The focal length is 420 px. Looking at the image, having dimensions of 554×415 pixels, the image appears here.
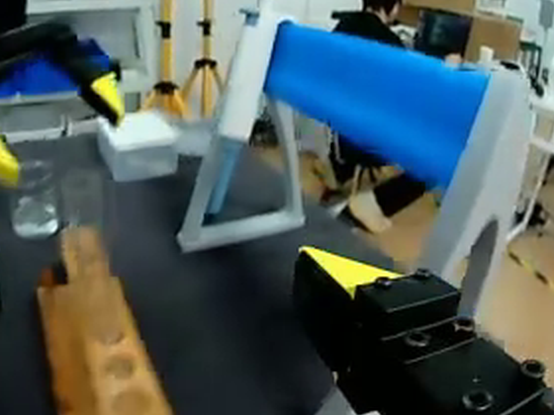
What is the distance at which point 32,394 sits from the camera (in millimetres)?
279

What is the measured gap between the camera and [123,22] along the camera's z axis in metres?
2.12

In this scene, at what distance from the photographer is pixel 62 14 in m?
1.91

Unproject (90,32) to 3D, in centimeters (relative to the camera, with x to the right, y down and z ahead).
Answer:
(-104.6, -99.0, 204.9)

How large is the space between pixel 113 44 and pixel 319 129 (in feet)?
4.42

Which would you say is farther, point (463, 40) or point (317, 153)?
point (317, 153)

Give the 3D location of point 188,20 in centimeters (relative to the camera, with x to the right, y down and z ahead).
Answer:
(-50.4, -112.5, 230.0)

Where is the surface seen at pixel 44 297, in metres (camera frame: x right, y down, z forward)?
(-0.215, 0.098, 0.357)

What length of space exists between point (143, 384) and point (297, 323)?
0.20 meters

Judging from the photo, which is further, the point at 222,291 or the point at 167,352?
the point at 222,291

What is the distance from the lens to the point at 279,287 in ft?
1.48

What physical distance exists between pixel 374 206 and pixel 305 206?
138.3cm

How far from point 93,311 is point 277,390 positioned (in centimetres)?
16.8

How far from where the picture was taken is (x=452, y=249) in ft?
0.69

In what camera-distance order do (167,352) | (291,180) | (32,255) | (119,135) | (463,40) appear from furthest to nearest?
(463,40) > (119,135) > (291,180) > (32,255) > (167,352)

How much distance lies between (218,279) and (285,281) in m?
0.07

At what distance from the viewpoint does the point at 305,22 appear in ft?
9.14

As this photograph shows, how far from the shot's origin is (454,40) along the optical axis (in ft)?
6.15

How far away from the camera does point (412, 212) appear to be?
213.7 cm

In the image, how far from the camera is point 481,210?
206mm

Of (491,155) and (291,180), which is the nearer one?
(491,155)

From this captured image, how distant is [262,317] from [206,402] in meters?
0.11

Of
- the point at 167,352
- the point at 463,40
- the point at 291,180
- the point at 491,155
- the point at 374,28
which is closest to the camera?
the point at 491,155
